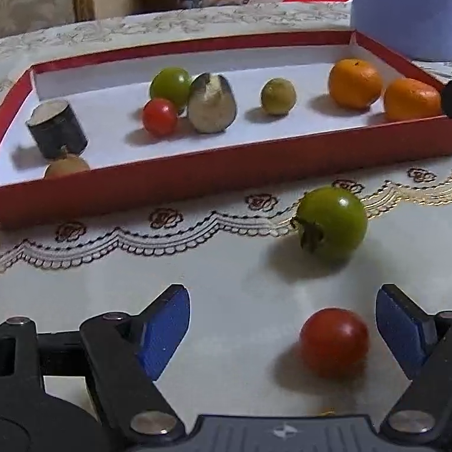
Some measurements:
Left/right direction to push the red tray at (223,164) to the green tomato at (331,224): right.
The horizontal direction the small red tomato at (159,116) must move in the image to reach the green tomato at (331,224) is right.
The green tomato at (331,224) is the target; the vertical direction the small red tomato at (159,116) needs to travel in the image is down.
